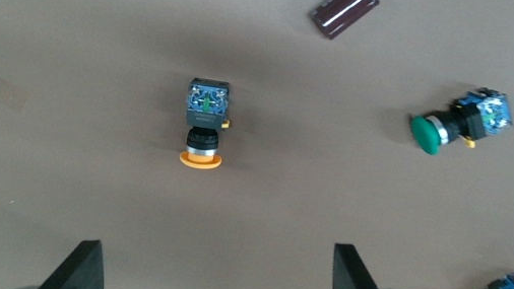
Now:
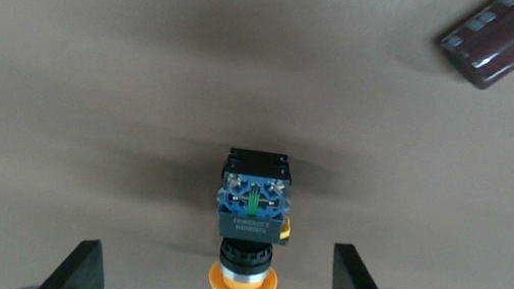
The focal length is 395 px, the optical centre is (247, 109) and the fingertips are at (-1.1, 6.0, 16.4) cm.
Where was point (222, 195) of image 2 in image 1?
[189, 98]
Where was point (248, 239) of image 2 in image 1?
[203, 127]
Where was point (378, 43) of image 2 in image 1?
[278, 16]
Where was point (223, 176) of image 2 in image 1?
[189, 87]
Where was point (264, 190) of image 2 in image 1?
[213, 95]
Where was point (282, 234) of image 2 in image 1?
[223, 125]
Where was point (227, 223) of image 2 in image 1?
[190, 116]
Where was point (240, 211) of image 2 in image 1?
[198, 108]
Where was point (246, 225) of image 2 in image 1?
[202, 117]
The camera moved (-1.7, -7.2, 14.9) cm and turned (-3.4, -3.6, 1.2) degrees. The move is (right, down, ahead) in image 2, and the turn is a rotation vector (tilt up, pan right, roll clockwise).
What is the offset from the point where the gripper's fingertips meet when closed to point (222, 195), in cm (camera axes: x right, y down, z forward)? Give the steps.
In image 1: (189, 98)
Lens distortion: small
With the camera's turn undone = (189, 98) rotated by (3.4, 3.6, -1.2) degrees = (214, 76)
Shift in y = 76 - 195 = -119 px
Pixels from centre = 76 - 109 = -33 px
Depth = (focal length × move down - pixels from centre × move ahead) / shift = (395 × (-7.2) - (-33) × 14.9) / (-119) = (-2844 - (-491.7)) / (-119) = -2352.3 / (-119) = 19.8 cm
Right of the camera = (x - centre x) × depth / focal length = (222 - 247) × 19.8 / 395 = -1.3 cm
Down from the camera = (y - centre y) × depth / focal length = (195 - 109) × 19.8 / 395 = 4.3 cm
From the fingertips = (right, down, depth) - fingertips = (-1.3, 4.3, 19.8) - (-1.1, 6.0, 16.4) = (-0.2, -1.7, 3.4) cm
Between the fingers? no
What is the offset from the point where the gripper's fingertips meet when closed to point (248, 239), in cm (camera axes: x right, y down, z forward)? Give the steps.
In image 1: (203, 127)
Lens distortion: small
With the camera's turn undone = (203, 127) rotated by (3.4, 3.6, -1.2) degrees = (228, 104)
Shift in y = 104 - 239 = -135 px
Pixels from centre = 104 - 109 = -5 px
Depth = (focal length × move down - pixels from centre × move ahead) / shift = (395 × (-7.2) - (-5) × 14.9) / (-135) = (-2844 - (-74.5)) / (-135) = -2769.5 / (-135) = 20.5 cm
Right of the camera = (x - centre x) × depth / focal length = (248 - 247) × 20.5 / 395 = 0.1 cm
Down from the camera = (y - centre y) × depth / focal length = (239 - 109) × 20.5 / 395 = 6.7 cm
From the fingertips = (right, down, depth) - fingertips = (0.1, 6.7, 20.5) - (-1.1, 6.0, 16.4) = (1.2, 0.7, 4.1) cm
Between the fingers? no
